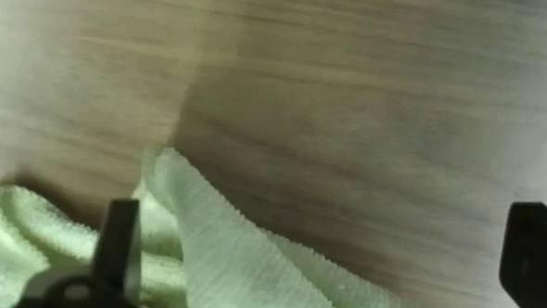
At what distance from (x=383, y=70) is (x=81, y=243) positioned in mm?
123

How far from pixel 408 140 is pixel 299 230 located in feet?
0.172

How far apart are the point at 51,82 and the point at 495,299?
192 millimetres

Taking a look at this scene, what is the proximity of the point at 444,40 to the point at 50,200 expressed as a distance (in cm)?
15.4

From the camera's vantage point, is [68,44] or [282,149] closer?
[68,44]

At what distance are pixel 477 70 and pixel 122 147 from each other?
0.432ft

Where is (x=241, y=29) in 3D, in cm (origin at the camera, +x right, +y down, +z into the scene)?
(-1.2, -4.4, 23.7)

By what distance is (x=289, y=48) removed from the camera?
0.242 metres

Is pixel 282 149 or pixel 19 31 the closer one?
pixel 19 31

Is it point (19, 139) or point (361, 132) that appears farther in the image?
point (361, 132)

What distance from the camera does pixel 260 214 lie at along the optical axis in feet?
0.843

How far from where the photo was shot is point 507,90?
0.855 ft

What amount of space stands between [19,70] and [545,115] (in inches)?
7.58

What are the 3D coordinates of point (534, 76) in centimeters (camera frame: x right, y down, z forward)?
(9.4, -2.9, 26.1)

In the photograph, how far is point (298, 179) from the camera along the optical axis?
0.839 feet

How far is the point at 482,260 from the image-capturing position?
0.279 metres

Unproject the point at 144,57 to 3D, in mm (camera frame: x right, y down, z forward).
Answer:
(-45, -34, 233)

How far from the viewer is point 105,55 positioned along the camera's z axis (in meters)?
0.231

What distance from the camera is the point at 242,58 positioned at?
0.240 meters

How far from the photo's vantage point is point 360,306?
0.689ft

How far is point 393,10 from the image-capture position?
0.245 meters
